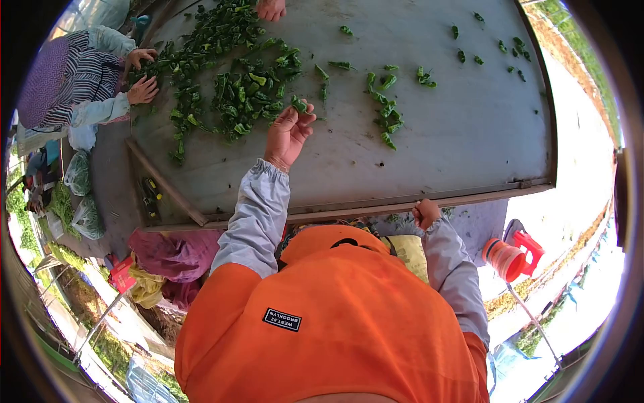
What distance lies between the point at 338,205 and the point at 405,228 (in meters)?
1.06

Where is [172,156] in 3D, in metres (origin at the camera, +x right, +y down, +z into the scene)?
(-0.534, -0.162, 0.620)

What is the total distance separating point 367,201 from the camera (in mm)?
595

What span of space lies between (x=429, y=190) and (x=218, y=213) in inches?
27.43

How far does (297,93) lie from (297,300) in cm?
52.2

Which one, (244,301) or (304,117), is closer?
(244,301)

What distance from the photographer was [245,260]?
1.039ft

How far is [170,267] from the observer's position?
1007 mm

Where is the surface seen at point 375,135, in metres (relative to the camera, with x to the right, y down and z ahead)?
(0.164, -0.177, 0.534)

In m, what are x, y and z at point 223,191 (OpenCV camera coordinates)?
(-0.306, -0.029, 0.630)

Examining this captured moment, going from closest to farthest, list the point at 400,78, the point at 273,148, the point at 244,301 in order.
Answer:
1. the point at 244,301
2. the point at 273,148
3. the point at 400,78

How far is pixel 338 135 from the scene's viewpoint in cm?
54.5

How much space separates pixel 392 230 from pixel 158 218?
144.7 cm

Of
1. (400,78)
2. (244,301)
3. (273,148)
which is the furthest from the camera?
(400,78)

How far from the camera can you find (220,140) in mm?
582

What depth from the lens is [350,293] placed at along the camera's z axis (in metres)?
0.22

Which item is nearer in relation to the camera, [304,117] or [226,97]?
[304,117]

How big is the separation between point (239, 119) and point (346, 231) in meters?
0.44

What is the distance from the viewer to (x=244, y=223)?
0.36 meters

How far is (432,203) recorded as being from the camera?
1.603ft

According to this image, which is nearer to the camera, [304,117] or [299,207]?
[304,117]

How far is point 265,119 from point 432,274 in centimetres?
60.1

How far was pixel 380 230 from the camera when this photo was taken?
1.43m
